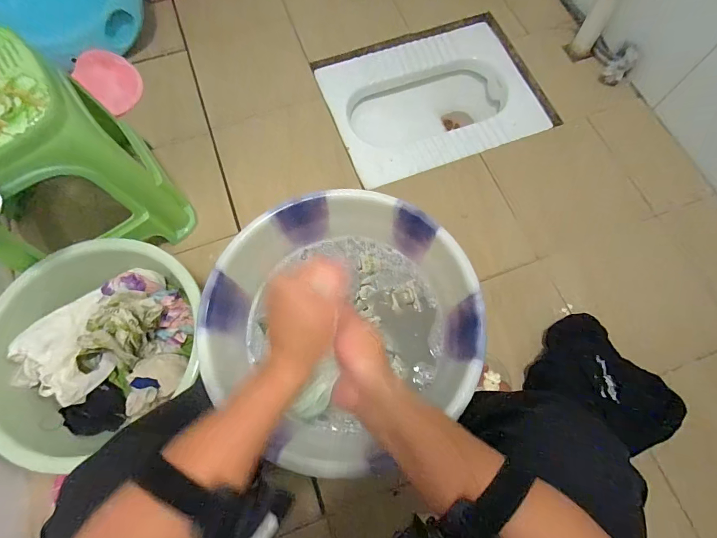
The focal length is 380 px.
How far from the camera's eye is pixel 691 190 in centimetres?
78.7

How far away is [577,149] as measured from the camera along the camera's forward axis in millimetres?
899

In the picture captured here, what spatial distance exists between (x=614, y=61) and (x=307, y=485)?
3.756 feet

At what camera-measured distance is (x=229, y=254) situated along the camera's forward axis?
25.85 inches

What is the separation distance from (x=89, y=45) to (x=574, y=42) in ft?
3.906

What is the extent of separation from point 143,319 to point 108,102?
587 mm

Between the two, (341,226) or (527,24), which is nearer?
(341,226)

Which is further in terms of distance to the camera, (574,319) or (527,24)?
(527,24)

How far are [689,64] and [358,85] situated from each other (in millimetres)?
717

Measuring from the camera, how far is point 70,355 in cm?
65.5

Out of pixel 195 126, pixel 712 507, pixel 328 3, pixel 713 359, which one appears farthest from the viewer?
pixel 328 3

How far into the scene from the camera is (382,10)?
1.019 meters

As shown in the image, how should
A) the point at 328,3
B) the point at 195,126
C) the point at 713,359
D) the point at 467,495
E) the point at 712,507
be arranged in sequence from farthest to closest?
the point at 328,3
the point at 195,126
the point at 713,359
the point at 712,507
the point at 467,495

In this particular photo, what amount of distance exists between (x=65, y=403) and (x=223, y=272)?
35.2 centimetres

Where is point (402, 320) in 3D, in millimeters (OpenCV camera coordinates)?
(86, 100, 729)

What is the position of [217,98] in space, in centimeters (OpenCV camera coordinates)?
(-34.8, -42.3, 92.9)

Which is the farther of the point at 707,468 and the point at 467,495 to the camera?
the point at 707,468

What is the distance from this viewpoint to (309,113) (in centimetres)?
92.5

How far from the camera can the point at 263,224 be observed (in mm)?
673

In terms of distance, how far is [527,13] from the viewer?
96.4 centimetres

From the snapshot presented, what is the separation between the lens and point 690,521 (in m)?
0.606

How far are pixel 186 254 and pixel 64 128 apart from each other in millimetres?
323

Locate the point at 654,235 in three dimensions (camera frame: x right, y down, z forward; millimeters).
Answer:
(639, -71, 811)
